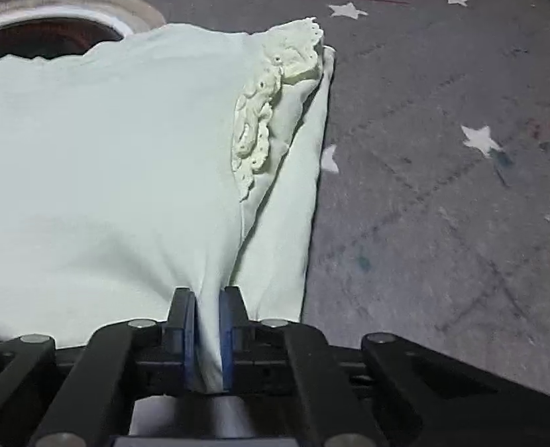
Operator: Find the distance between point column 185, row 48 and the camera. Round it.
Robot: about 26 centimeters
Operator: how far away is point column 93, row 383 from the camera in this shot
Round it.
Robot: about 7 centimeters
Operator: For this image, is point column 330, row 201 less than 42 centimeters away from the camera? Return a boolean.
Robot: true
Operator: Estimate the distance from the camera to point column 303, row 96. Round it.
Robot: about 22 centimeters
Operator: Point column 426, row 90 is it farther from camera than point column 207, row 111? Return a boolean.
Robot: true
Operator: Along the viewing direction, how far away is point column 486, row 49? Round it.
Robot: about 30 centimeters
